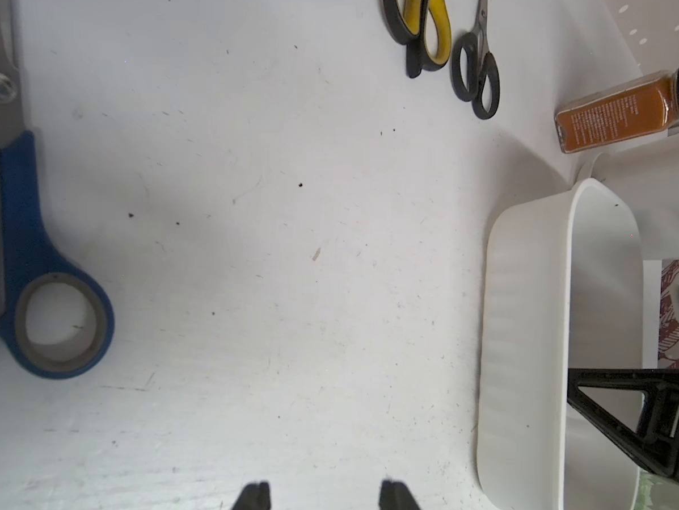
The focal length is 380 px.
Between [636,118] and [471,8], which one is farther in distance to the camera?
[636,118]

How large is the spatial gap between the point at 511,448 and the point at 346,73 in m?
0.250

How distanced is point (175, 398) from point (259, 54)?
0.156 metres

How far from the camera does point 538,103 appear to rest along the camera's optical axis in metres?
0.384

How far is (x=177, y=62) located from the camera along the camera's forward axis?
0.167 metres

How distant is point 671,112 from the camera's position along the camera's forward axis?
13.58 inches

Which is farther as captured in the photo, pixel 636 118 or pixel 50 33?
pixel 636 118

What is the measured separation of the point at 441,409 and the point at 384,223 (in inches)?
5.09

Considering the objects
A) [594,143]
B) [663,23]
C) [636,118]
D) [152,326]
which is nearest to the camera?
[152,326]

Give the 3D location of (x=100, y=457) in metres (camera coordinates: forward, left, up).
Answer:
(0.136, 0.090, -0.071)

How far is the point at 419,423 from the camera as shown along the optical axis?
0.818ft

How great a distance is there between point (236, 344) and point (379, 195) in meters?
0.122

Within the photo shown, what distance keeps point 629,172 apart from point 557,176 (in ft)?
0.215

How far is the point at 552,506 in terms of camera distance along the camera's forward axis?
22.8cm

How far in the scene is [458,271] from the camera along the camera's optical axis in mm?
287

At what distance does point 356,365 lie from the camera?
218 millimetres

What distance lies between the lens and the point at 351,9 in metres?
0.235

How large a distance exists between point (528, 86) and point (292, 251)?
0.307 meters

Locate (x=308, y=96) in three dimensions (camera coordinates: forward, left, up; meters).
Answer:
(0.210, 0.017, 0.079)

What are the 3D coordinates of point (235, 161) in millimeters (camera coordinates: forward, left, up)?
(180, 49, 40)

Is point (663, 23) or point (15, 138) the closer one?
point (15, 138)

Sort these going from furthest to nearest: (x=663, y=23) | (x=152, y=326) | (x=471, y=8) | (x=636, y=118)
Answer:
(x=663, y=23) → (x=636, y=118) → (x=471, y=8) → (x=152, y=326)

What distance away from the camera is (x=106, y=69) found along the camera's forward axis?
0.149 m
